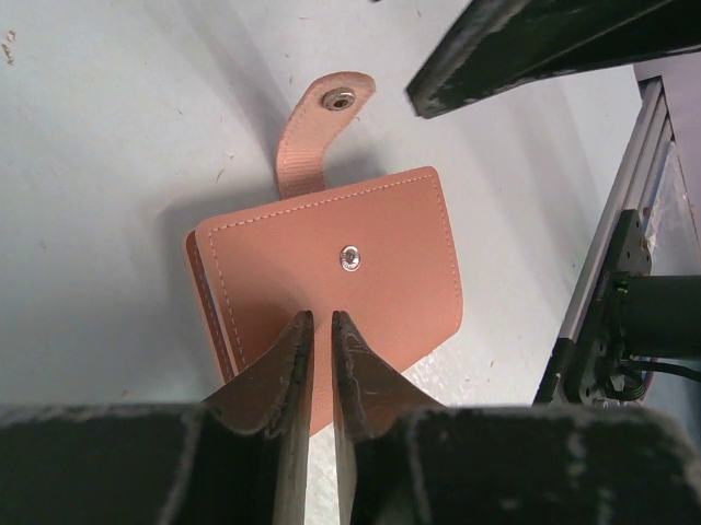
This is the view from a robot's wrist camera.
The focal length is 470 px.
In terms of depth, which comes first from the camera: pixel x=220, y=304 or pixel x=639, y=230?
pixel x=220, y=304
What's the spatial distance between pixel x=639, y=230 and pixel x=15, y=68 (centimetres)? Round it.
46 cm
Need depth of pixel x=15, y=68 from the camera. I need it in centimetres. Round it.
11 cm
I'd like the distance from the camera to pixel x=85, y=247. I need it in centimetres. Round it.
12 cm
is the camera less than 8 cm away from pixel x=42, y=72
nope
How much distance separates the camera from pixel x=81, y=168 (centimetres)? Round it.
12 cm
So how far away from us is pixel x=98, y=360 in this picture (centimetres)? Round it.
12 cm
